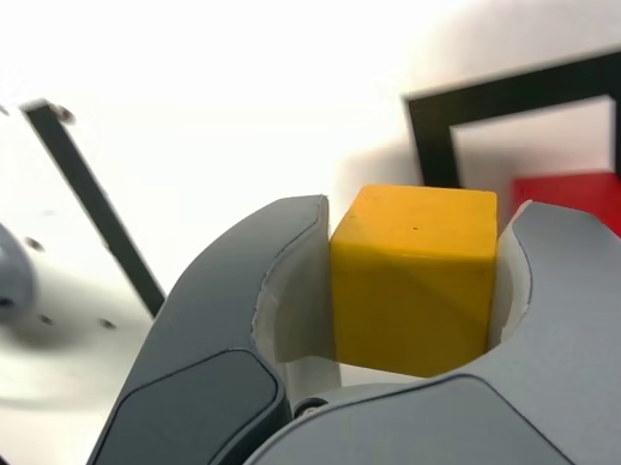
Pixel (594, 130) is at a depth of 0.187 m.
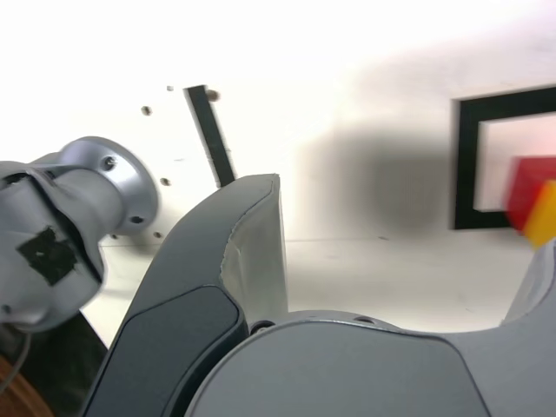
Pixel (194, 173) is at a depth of 0.306 m.
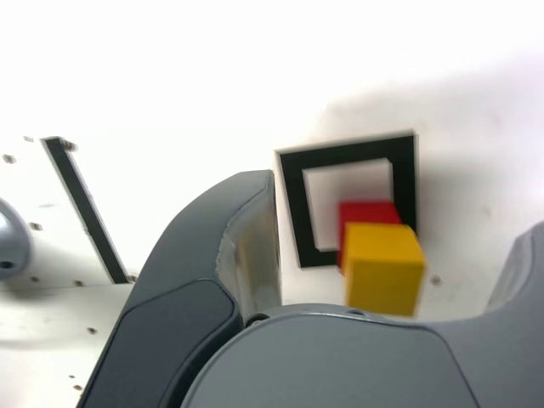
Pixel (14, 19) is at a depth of 0.233 m.
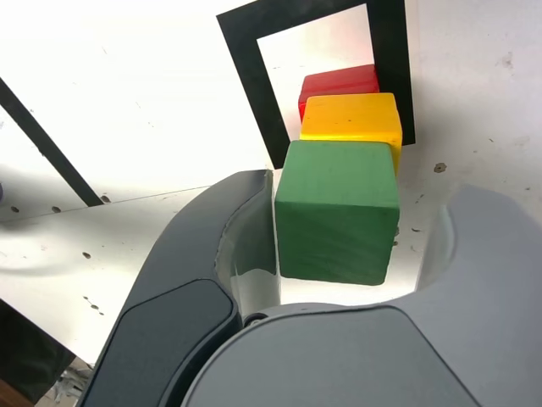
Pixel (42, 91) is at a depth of 0.238 m.
